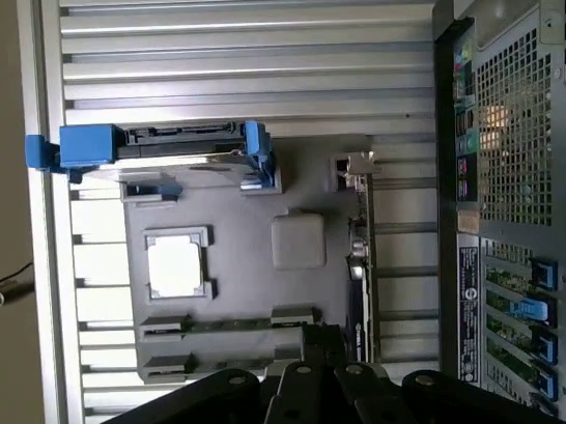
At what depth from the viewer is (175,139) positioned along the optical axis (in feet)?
0.680

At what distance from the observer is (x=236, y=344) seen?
1.164ft

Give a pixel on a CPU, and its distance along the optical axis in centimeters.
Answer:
[177,264], 34.2 centimeters

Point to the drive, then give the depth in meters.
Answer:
(157, 150), 0.205 meters

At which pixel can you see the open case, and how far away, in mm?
(518, 176), 249 mm

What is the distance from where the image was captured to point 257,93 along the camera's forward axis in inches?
14.20

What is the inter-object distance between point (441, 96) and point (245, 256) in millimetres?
213

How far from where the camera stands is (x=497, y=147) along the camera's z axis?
0.272m

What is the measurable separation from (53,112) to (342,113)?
0.256m

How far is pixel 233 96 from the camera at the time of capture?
0.361 meters

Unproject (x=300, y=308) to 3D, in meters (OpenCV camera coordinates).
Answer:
(0.015, 0.084, 0.354)

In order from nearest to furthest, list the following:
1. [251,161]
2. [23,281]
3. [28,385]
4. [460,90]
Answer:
[251,161] → [460,90] → [23,281] → [28,385]

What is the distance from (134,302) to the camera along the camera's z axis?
0.358m

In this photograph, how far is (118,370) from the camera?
36.8 cm

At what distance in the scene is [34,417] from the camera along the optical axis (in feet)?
3.991

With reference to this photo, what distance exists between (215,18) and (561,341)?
1.144 ft

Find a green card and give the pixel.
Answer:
[358, 260]

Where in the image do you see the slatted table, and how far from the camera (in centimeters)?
(250, 53), 36.0 centimeters

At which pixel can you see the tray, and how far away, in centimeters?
(239, 207), 35.3 centimeters

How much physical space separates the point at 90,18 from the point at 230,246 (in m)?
0.236

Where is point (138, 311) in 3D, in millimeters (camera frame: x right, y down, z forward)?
(-127, 88, 358)

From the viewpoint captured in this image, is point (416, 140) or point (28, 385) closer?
point (416, 140)

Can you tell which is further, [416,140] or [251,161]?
[416,140]
